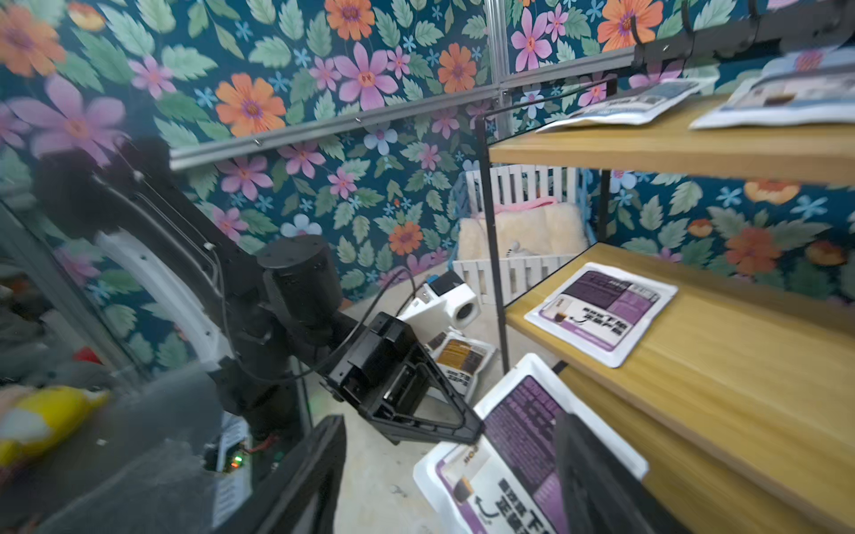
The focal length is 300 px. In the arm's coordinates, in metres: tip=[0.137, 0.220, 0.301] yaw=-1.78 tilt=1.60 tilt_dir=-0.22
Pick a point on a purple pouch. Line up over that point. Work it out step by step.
Purple pouch: pixel (517, 438)
Spot straight below the gripper: below the picture
Offset right in the picture ≈ 0.027 m
Offset up in the picture ≈ 0.071 m
Picture right, in the arm's axes = (cos(yaw), sin(yaw)) = (cos(-1.78), sin(-1.78)) = (-0.208, -0.978)
Picture up, in the arm's axes = (-sin(yaw), cos(yaw)) = (0.978, -0.208)
Move = offset right * picture right + offset up * picture up = 0.027 * (-0.208, -0.978) + 0.071 * (0.978, -0.208) = (0.064, -0.041) m
Goal = tip + move = (0.137, 0.220) + (0.064, -0.041) = (0.201, 0.179) m
Distance to move = sqrt(0.064^2 + (-0.041)^2) = 0.076 m
Lined up already (within 0.02 m)? 0.076 >= 0.02, so no
